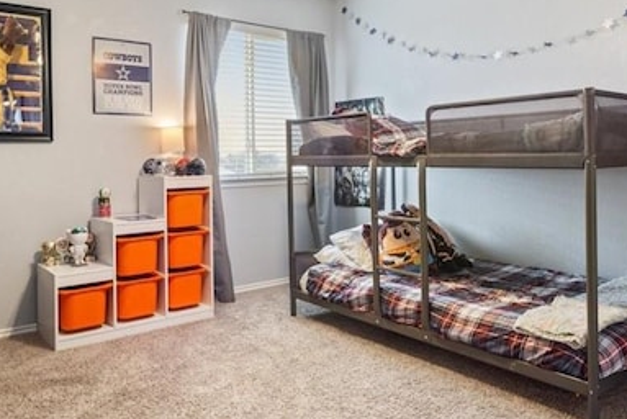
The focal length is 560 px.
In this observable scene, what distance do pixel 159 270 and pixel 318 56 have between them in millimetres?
2237

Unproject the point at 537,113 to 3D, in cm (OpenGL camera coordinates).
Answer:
(100, 43, -249)

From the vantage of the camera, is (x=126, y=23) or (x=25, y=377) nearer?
(x=25, y=377)

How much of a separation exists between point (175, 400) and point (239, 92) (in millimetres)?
2529

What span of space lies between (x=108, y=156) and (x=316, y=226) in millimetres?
1799

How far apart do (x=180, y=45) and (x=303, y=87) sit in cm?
111

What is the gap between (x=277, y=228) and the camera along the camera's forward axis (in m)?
4.67

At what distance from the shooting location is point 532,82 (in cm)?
349

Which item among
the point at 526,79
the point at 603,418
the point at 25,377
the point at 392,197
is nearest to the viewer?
the point at 603,418

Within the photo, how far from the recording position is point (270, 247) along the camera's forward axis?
15.2 feet

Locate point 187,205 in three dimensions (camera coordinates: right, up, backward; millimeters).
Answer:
(-840, 34, -3755)

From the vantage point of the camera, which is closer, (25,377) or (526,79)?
(25,377)

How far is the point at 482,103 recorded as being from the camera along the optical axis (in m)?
2.68

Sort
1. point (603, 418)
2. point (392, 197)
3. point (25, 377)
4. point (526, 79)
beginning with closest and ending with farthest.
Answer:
point (603, 418) → point (25, 377) → point (526, 79) → point (392, 197)

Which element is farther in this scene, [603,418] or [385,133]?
[385,133]

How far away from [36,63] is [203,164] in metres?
1.23

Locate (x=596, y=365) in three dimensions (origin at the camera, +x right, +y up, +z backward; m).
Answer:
(1.12, -0.61, -2.31)

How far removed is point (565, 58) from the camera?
3314 millimetres

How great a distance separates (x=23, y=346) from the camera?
131 inches

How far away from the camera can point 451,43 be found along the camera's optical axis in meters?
3.95

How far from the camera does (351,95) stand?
481 centimetres

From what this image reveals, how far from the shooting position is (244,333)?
3.53 m

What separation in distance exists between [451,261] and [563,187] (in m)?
0.81
